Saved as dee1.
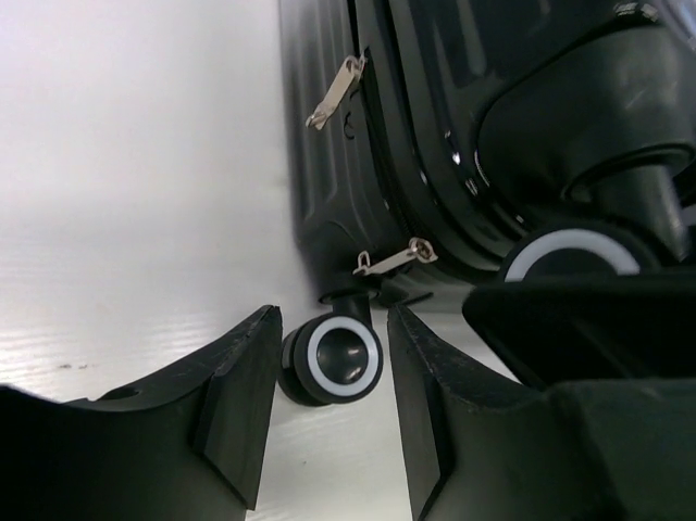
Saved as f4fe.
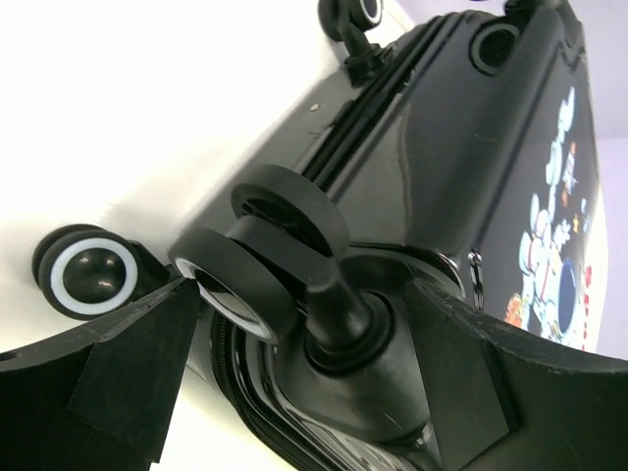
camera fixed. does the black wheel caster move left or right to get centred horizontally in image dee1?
Left
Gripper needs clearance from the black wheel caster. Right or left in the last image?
Right
